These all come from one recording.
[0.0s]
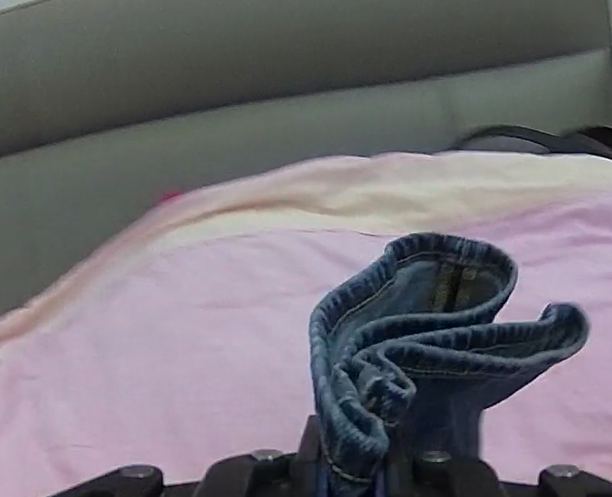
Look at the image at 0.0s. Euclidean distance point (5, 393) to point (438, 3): 30.2 inches.
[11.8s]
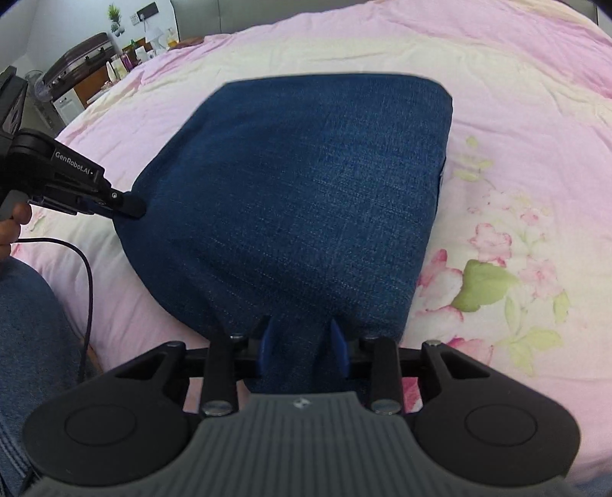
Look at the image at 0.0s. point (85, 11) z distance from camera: 30.2 inches.
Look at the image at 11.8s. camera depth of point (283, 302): 5.6 inches.
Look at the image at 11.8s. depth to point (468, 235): 7.2 inches.
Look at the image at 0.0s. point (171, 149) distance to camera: 31.1 inches.
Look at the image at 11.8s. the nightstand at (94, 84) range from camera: 45.4 inches.
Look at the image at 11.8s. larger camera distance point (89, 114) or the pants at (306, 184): Point (89, 114).
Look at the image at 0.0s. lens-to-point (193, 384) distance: 20.6 inches.
